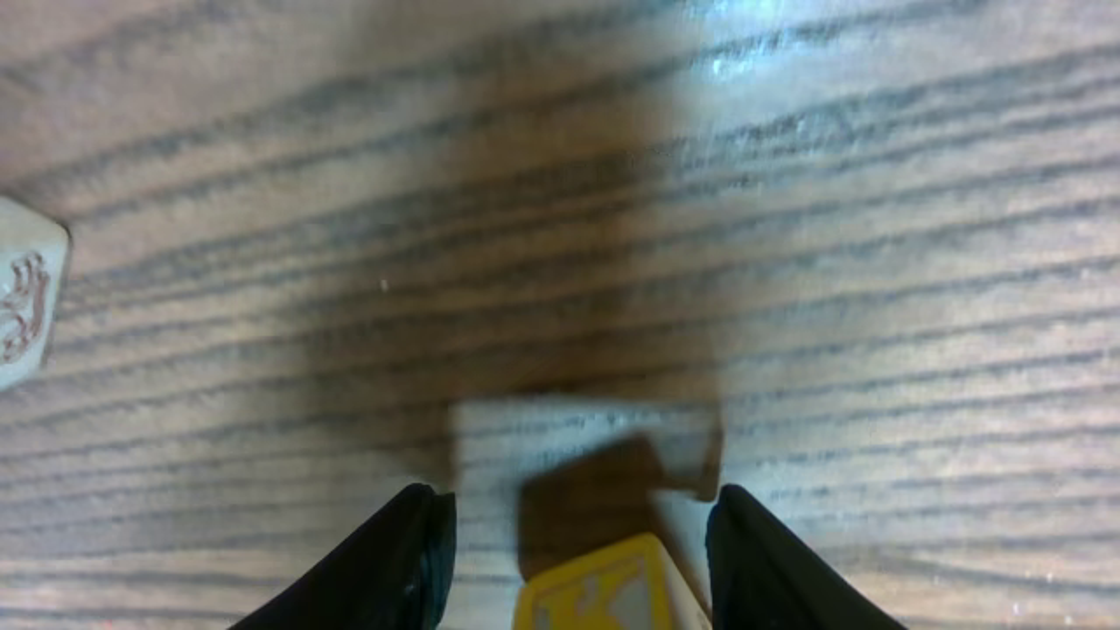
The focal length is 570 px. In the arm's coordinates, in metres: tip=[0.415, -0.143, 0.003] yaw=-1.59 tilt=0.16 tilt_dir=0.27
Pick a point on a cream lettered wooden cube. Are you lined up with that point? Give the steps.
Cream lettered wooden cube: at (32, 237)
Where the gripper would land: (558, 488)
Offset right in the picture ≈ -0.082 m
Offset up in the picture ≈ 0.045 m
Picture right, in the arm's axes = (cos(yaw), sin(yaw)) = (cos(-1.59), sin(-1.59)) = (-0.019, -1.000)
Picture up, in the arm's axes = (-sin(yaw), cos(yaw)) = (1.000, -0.019)
Move = offset right · picture right + offset up · picture up = -0.082 · (-0.019, -1.000) + 0.045 · (1.000, -0.019) = (0.047, 0.081) m
Target = tip + move = (0.415, -0.143) + (0.047, 0.081) = (0.462, -0.062) m
Distance to move = √(0.047² + 0.081²) = 0.094 m
Lined up (within 0.02 m)? 0.094 ≥ 0.02, so no
